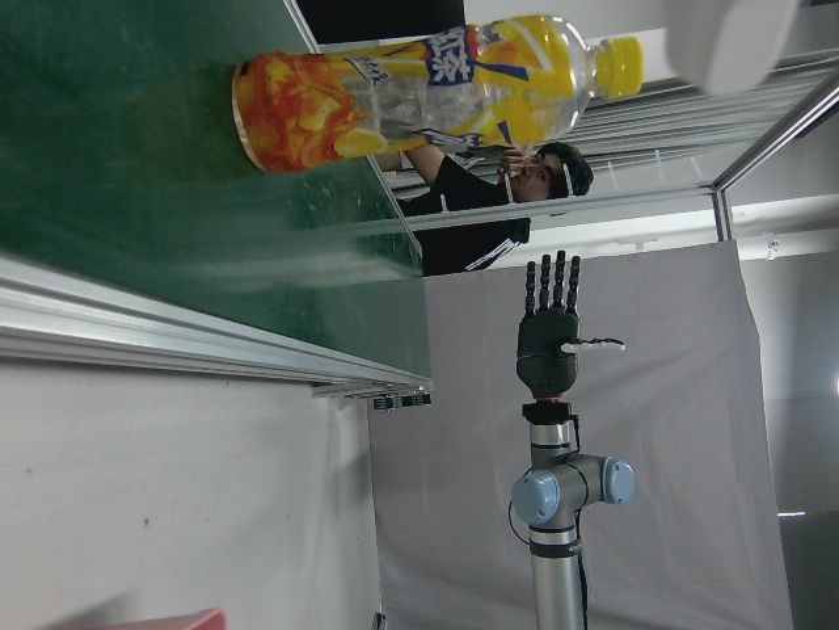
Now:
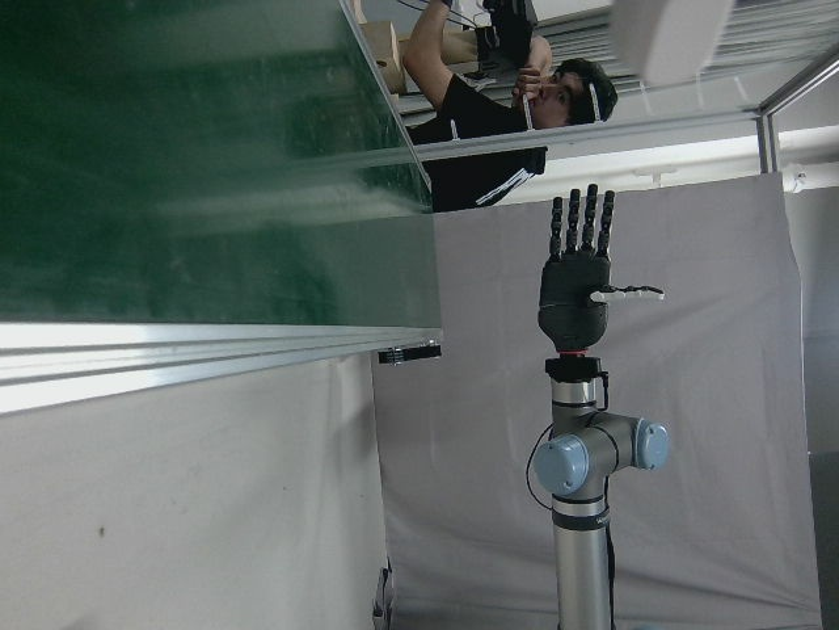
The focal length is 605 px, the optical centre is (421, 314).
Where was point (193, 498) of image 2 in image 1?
[214, 509]
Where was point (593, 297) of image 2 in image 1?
[563, 348]
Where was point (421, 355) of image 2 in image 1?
[412, 402]
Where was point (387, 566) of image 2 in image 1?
[380, 611]
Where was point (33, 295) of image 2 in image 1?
[190, 297]
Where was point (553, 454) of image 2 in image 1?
[528, 487]
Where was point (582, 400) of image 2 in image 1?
[557, 442]
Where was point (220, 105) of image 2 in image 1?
[270, 195]
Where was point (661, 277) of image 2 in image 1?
[631, 333]
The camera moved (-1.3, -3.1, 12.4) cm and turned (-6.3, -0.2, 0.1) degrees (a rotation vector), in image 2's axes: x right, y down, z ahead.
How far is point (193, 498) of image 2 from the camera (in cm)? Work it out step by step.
Same point in image 1: (214, 509)
Lens distortion: small
Corrected for the turn = (214, 509) rotated by (6.3, 0.2, -0.1) degrees = (222, 438)
Disparity in y = 438 - 498 = -60 px
Pixels from centre = 438 - 314 = 124 px
Depth = (focal length · move down - pixels from centre · move ahead) / disparity = (605 · (-3.1) - 124 · 12.4) / (-60) = (-1875.5 - 1537.6) / (-60) = -3413.1 / (-60) = 56.9 cm
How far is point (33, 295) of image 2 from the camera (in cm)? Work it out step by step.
Same point in image 1: (190, 297)
Lens distortion: small
Corrected for the turn = (190, 297) rotated by (6.3, 0.2, -0.1) degrees = (190, 230)
Disparity in x = 190 - 33 = 157 px
Pixels from centre = 190 - 421 = -231 px
Depth = (focal length · move right - pixels from centre · move ahead) / disparity = (605 · (-1.3) - (-231) · 12.4) / 157 = (-786.5 - (-2864.4)) / 157 = 2077.9 / 157 = 13.2 cm
